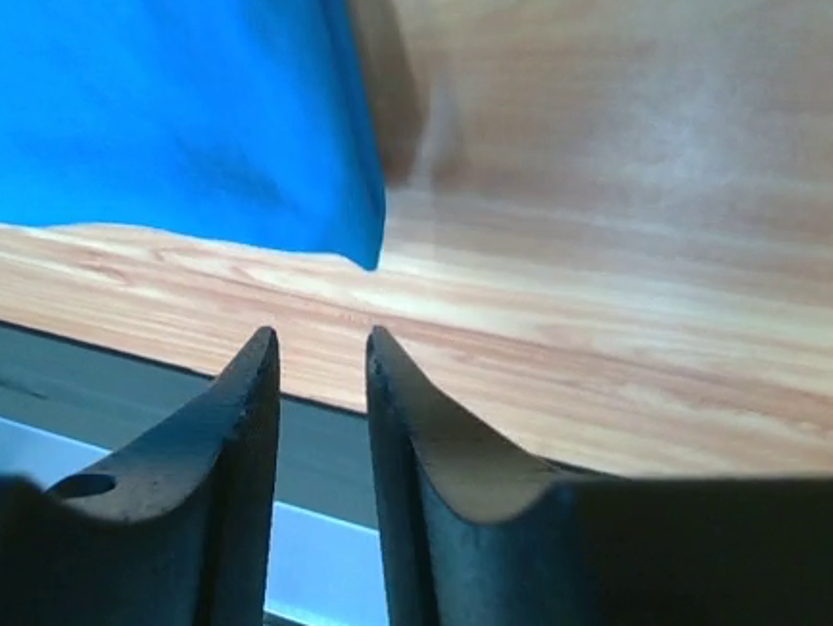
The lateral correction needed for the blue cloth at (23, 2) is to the left.
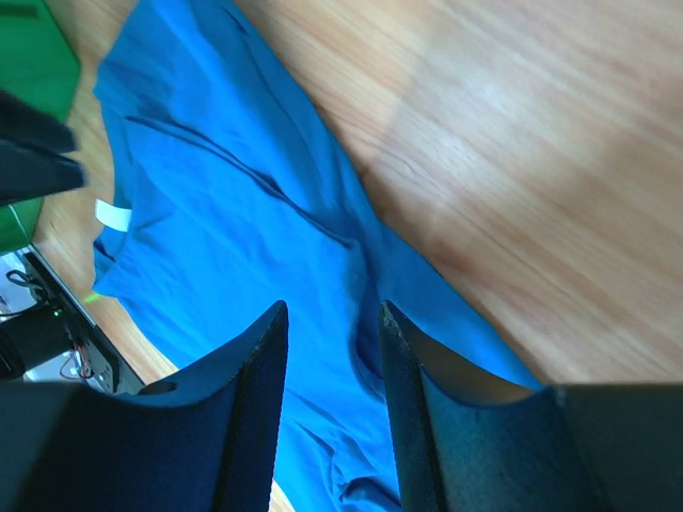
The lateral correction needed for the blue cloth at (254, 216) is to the left.
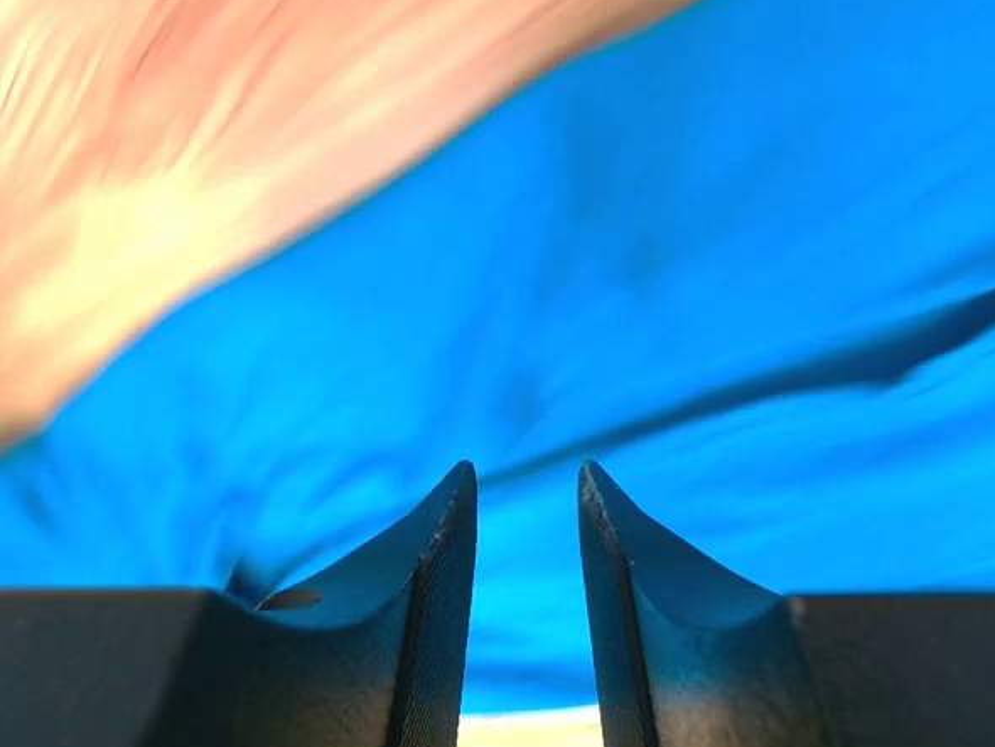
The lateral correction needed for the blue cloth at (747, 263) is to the right.
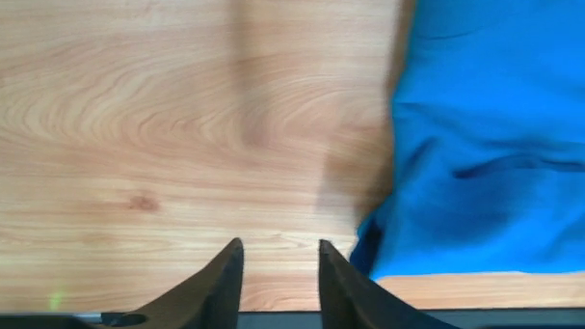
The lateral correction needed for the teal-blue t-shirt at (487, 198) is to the right.
